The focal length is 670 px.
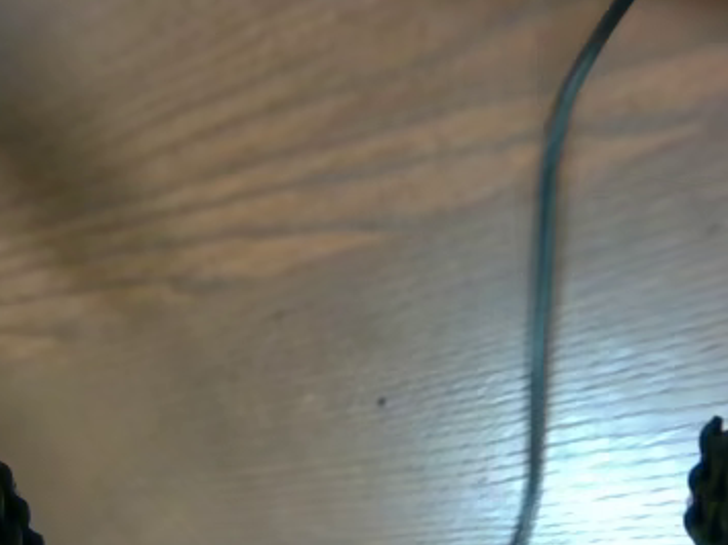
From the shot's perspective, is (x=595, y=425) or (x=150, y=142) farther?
(x=150, y=142)

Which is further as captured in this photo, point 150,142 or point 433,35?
point 150,142

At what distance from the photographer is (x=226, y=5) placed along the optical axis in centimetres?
25.4

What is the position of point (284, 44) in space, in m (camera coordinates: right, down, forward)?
(-0.030, -0.085, 0.247)

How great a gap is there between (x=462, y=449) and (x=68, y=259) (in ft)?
0.656

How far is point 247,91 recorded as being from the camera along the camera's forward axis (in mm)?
257

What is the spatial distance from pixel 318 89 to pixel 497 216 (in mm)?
80

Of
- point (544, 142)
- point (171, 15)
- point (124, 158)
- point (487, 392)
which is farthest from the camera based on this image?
point (124, 158)

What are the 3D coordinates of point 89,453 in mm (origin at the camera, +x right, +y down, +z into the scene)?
(-137, 91, 326)

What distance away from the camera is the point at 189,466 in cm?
30.1

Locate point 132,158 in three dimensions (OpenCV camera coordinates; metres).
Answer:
(-0.100, -0.049, 0.284)

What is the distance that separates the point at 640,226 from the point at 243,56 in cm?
15.6

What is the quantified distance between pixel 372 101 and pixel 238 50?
59 millimetres

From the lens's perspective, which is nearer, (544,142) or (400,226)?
(544,142)

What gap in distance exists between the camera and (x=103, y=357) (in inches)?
12.23

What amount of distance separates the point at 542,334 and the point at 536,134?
67 mm

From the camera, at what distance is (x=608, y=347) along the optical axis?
22.0 centimetres

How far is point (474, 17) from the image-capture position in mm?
219

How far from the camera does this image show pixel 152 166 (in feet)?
0.920

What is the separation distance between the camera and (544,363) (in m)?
0.229

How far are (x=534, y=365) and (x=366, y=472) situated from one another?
0.269 ft

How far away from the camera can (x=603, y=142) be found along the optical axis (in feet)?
0.689

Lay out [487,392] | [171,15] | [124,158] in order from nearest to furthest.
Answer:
[487,392] → [171,15] → [124,158]
